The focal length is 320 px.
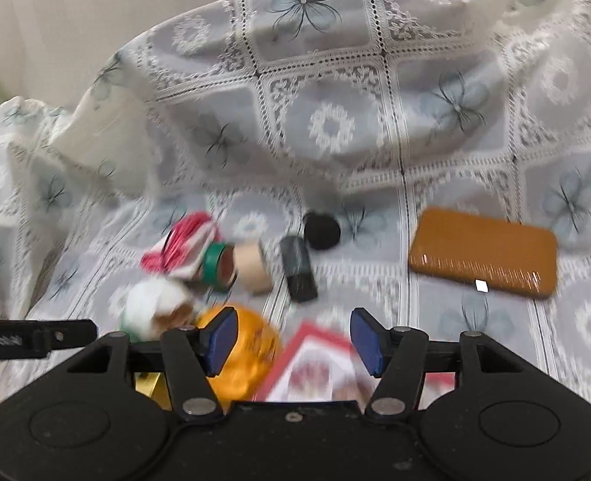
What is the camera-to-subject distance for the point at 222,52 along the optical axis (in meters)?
0.280

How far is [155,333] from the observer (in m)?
0.216

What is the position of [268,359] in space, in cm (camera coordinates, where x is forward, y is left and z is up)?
(22.7, 2.0, -8.8)

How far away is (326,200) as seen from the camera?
0.363m

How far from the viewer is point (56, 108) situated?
15.85 inches

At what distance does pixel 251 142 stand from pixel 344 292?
0.577 ft

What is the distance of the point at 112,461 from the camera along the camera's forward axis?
0.037 metres

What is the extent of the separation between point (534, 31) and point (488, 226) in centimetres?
20.7

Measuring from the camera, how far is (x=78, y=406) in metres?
0.047

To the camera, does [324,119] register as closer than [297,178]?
Yes

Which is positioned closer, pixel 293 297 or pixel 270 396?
pixel 270 396

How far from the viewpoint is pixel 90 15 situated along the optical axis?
11.87 inches

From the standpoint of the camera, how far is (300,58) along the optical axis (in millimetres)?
269

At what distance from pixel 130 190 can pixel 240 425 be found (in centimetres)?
50.8

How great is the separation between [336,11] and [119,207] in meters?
0.436

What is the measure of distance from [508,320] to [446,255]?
0.287 feet

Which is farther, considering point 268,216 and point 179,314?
point 268,216

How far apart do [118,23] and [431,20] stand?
37.9cm

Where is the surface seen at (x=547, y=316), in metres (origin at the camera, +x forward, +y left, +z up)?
(0.218, -0.225, -0.069)

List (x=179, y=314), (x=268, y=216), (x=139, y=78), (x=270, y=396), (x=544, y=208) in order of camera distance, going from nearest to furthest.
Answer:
1. (x=270, y=396)
2. (x=179, y=314)
3. (x=544, y=208)
4. (x=139, y=78)
5. (x=268, y=216)

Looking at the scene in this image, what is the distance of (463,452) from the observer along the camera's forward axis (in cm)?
4.0

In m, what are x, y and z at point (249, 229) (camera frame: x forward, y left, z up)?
(0.392, 0.056, 0.014)

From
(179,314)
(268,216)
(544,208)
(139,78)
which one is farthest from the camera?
(268,216)
